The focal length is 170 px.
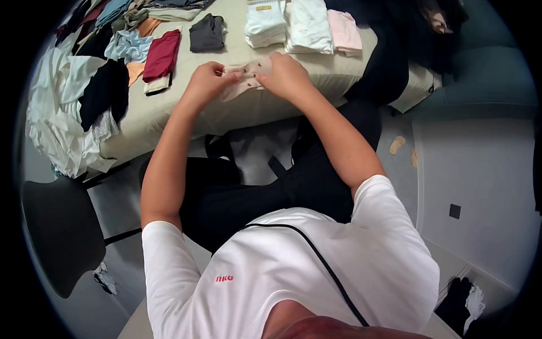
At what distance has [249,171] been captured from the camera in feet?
2.93

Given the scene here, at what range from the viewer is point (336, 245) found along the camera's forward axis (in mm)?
238

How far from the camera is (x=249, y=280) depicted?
21.1 centimetres

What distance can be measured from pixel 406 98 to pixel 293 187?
2.084 feet

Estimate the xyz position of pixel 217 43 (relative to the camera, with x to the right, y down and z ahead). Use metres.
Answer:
(-0.162, -0.319, 0.328)

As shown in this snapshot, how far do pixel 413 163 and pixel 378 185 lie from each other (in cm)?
102.6

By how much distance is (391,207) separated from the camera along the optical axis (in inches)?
10.03

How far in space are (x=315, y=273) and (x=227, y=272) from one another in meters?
0.14

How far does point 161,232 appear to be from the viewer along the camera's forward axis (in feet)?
0.77

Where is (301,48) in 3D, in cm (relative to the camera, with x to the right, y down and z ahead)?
(4.5, -28.9, 33.5)

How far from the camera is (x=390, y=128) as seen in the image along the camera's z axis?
3.169 feet

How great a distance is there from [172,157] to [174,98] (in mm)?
208

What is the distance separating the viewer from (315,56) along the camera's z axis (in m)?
0.38

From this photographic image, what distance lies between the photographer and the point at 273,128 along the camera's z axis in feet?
4.35

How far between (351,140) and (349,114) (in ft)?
0.50

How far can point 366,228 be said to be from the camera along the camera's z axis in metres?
0.25

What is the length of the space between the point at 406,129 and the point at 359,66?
837 mm

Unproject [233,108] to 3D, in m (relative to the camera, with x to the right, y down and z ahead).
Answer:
(-0.135, -0.171, 0.447)
